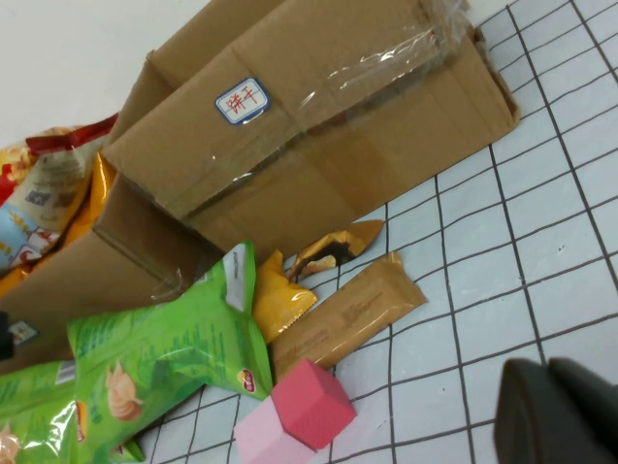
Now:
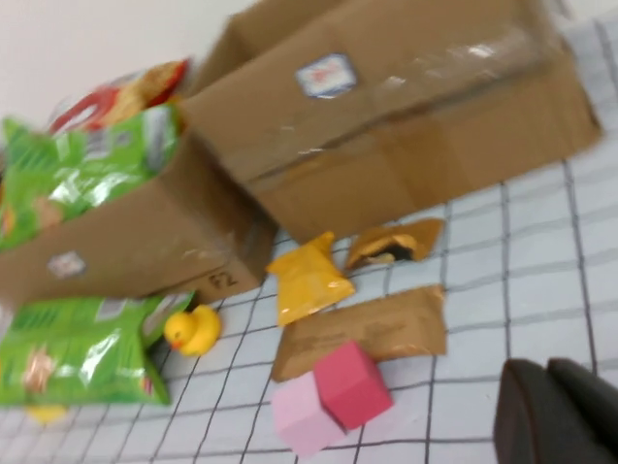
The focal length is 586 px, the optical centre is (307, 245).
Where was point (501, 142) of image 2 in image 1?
[425, 139]
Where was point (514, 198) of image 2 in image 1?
[447, 189]
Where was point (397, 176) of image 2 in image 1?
[332, 188]
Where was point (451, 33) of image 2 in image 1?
[353, 42]
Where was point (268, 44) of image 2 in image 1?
[188, 78]
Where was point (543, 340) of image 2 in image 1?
[492, 327]
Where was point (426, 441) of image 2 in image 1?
[392, 446]
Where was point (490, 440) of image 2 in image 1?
[454, 436]
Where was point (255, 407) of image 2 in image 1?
[227, 444]
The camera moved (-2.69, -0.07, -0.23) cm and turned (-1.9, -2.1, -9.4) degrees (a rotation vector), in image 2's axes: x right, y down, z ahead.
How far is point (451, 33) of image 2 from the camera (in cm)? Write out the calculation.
In image 1: (353, 42)
Lens distortion: small
Without the rotation = (353, 42) rotated by (1.9, 2.1, 9.4) degrees = (410, 31)
Parallax in x = 410 - 451 = -41 px
Pixels from centre = 410 - 307 = 103 px
Depth = (focal length · move right - pixels from centre · move ahead) / parallax = (586 · (-2.69) - 103 · (-0.23)) / (-41) = (-1576.34 - (-23.69)) / (-41) = -1552.65 / (-41) = 37.9 cm
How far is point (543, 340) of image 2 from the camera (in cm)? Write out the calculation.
In image 1: (492, 327)
Lens distortion: small
Without the rotation = (492, 327) rotated by (1.9, 2.1, 9.4) degrees = (500, 339)
Parallax in x = 500 - 543 = -43 px
Pixels from centre = 500 - 307 = 193 px
Depth = (focal length · move right - pixels from centre · move ahead) / parallax = (586 · (-2.69) - 193 · (-0.23)) / (-43) = (-1576.34 - (-44.39)) / (-43) = -1531.95 / (-43) = 35.6 cm
